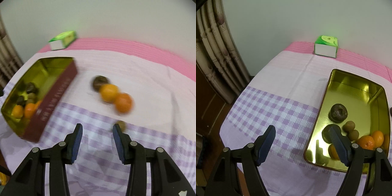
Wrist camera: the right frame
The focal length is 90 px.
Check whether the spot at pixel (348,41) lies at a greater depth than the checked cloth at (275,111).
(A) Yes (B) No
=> A
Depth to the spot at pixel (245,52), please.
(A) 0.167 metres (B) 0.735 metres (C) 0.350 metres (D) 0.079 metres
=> B
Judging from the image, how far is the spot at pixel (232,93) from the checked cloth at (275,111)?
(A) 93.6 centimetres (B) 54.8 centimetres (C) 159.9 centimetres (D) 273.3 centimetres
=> A
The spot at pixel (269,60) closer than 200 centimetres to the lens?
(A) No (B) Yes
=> B
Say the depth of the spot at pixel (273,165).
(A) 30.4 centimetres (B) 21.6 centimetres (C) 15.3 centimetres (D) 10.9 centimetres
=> C
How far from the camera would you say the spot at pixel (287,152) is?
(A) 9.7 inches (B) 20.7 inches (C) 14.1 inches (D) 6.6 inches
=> D
